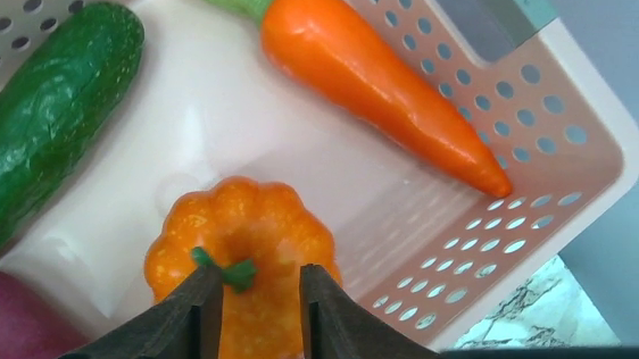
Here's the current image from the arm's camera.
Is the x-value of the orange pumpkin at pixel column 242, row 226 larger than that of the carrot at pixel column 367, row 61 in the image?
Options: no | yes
no
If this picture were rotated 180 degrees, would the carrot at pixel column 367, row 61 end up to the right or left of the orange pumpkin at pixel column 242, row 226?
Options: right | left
left
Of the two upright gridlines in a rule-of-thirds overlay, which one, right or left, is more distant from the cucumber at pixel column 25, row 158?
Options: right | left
right
